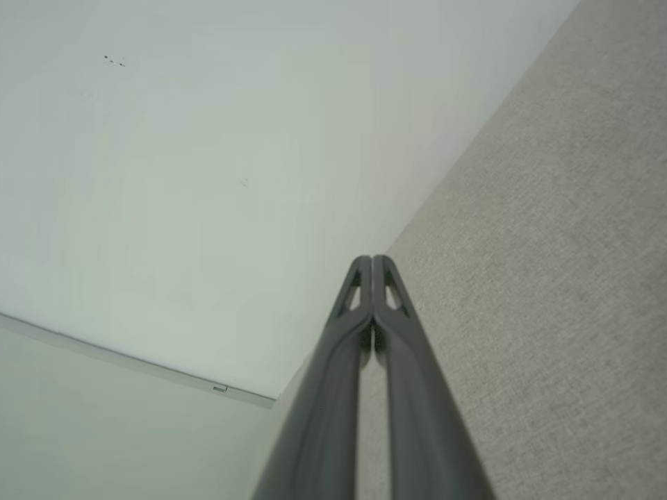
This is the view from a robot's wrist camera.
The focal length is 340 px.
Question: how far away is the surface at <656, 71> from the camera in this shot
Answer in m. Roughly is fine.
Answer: About 0.18m from the camera.

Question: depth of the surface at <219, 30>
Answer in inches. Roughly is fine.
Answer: 21in or so.

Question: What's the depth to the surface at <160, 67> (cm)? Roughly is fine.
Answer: Depth: 56cm.

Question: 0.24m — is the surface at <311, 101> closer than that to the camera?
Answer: no

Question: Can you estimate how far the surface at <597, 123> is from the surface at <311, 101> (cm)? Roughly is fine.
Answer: ~44cm

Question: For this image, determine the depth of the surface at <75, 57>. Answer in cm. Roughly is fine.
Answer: 57cm or so.

